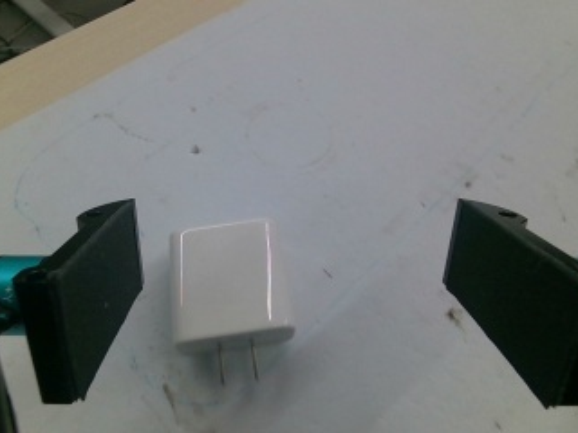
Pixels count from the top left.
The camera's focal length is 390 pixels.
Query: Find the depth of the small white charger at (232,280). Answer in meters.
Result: About 0.150 m.
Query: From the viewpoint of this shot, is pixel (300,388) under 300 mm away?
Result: Yes.
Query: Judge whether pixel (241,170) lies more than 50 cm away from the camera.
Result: No.
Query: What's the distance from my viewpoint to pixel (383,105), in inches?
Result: About 9.6 in.
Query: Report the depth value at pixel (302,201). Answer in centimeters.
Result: About 20.5 cm.
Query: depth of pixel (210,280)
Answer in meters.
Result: About 0.150 m.
